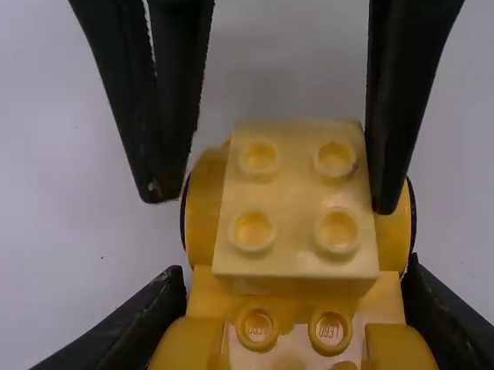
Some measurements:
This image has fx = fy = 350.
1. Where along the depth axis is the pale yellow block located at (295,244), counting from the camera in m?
0.068 meters
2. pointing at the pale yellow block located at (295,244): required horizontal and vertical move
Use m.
right: 0.002 meters; up: 0.028 meters
